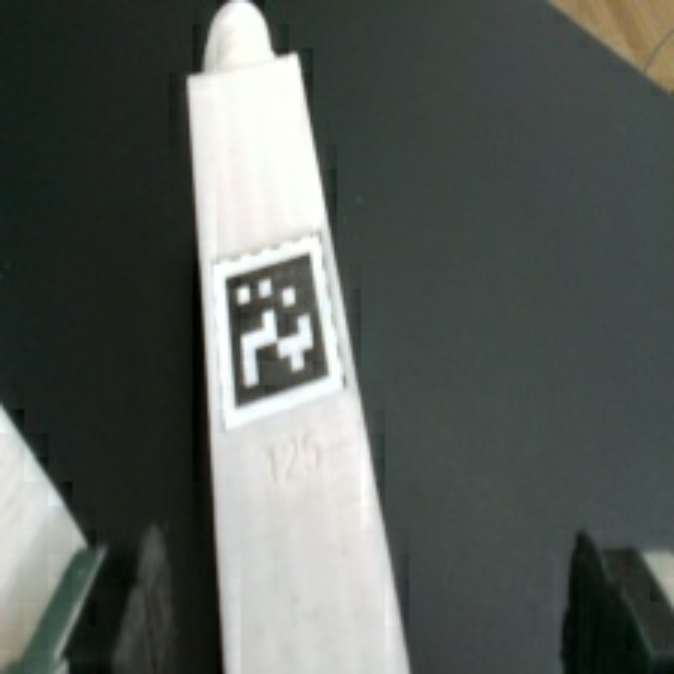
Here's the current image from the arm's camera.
### Would you say the point at (293, 263) lies more than 16 centimeters from where the camera is? (Y/N)
N

### At what distance from the camera does the point at (142, 118) appear in centimeters? Leave out the unit.
17

### From the camera's point of view, which is nearer: the point at (510, 293) or the point at (281, 494)?
point at (281, 494)

### Is the distance from the camera to the point at (290, 359) greater than the distance to the point at (576, 170)? (Y/N)
N

### Depth reading at the point at (555, 461) in centimeters? Leave out the unit.
13

### The point at (293, 263) is how far from the point at (142, 118) in centimeters? Leave out the unit.
9

